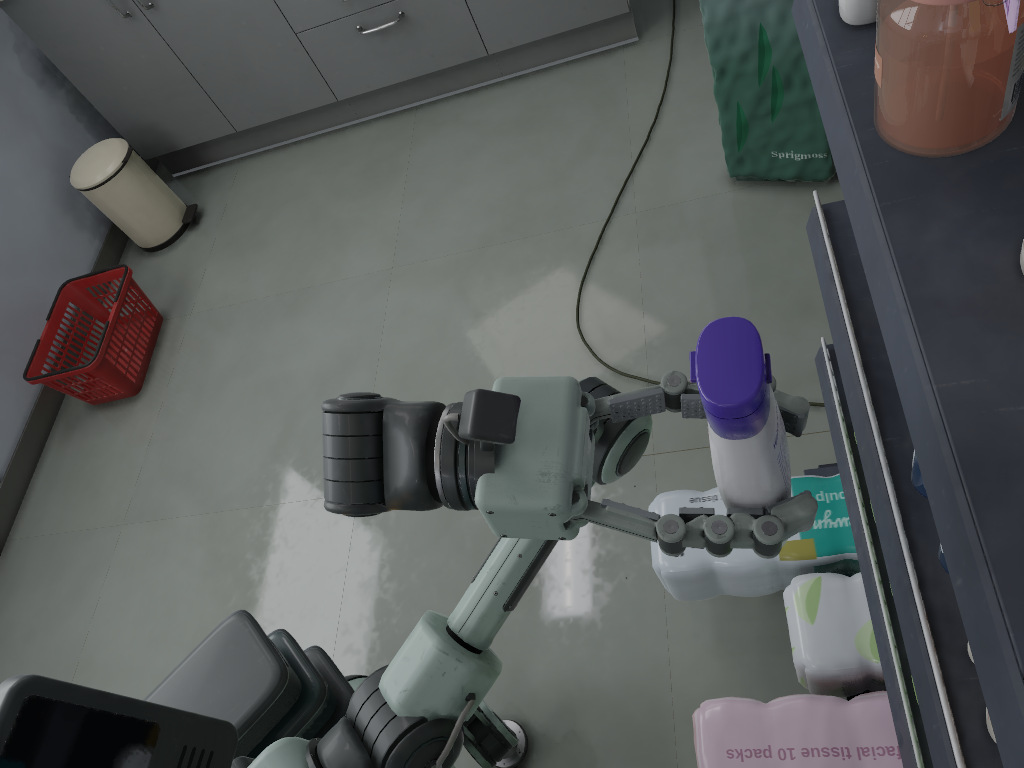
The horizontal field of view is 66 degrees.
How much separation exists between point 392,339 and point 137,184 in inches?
50.35

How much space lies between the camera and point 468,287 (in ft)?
7.806

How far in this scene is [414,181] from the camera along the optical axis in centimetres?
274.8

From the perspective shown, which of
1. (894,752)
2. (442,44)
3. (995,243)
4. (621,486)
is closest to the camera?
(995,243)

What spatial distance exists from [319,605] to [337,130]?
6.333 feet

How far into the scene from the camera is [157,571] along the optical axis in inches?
86.86

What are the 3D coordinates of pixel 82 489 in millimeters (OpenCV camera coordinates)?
(-1366, 336, 2494)

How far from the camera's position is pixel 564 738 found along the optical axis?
62.93 inches

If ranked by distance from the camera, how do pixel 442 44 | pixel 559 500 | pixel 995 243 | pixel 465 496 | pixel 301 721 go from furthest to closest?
pixel 442 44 → pixel 301 721 → pixel 995 243 → pixel 465 496 → pixel 559 500

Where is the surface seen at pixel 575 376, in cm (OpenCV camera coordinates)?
(16.7, -2.0, 206.8)

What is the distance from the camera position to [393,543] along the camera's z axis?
198.7 centimetres

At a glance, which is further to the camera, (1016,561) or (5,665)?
(5,665)

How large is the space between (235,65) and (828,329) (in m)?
2.215

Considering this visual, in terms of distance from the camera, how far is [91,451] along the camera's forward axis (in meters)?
2.576

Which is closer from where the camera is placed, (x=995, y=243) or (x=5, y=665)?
(x=995, y=243)

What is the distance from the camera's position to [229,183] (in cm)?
315.7

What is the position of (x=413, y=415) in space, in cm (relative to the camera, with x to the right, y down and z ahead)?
(-5.6, 1.8, 44.9)

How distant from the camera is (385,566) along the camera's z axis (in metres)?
1.959

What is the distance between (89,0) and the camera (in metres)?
2.610

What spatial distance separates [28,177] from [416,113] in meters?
1.404

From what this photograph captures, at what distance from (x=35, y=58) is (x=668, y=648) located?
3020mm

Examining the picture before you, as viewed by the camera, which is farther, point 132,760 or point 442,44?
point 442,44

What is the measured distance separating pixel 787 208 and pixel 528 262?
0.740 m
